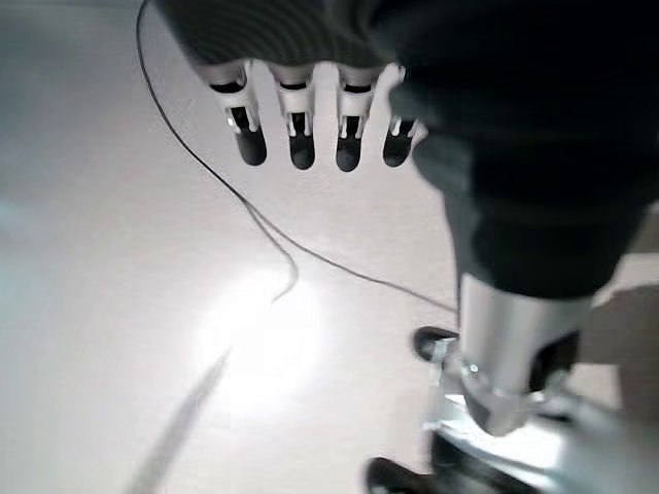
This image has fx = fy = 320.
Can you tell if the spot at pixel (229,137) is more than 170 cm away from the camera?
A) No
B) Yes
A) No
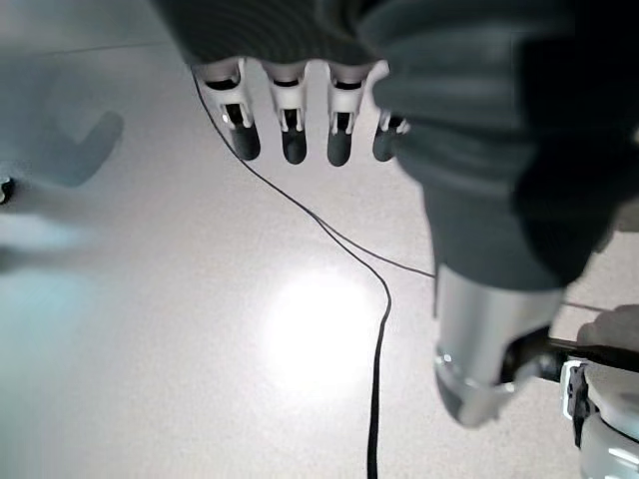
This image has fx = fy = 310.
Can you tell if the spot at pixel (46,209) is more than 50 cm away from the camera?
A) No
B) Yes
B) Yes
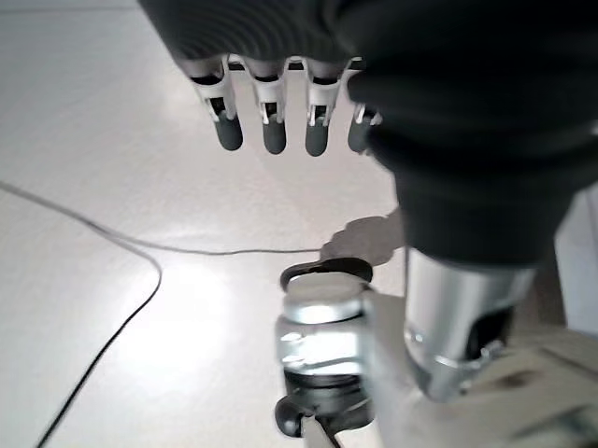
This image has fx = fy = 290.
Can you tell if the spot at pixel (169,163) is more than 100 cm away from the camera?
A) Yes
B) No
B) No
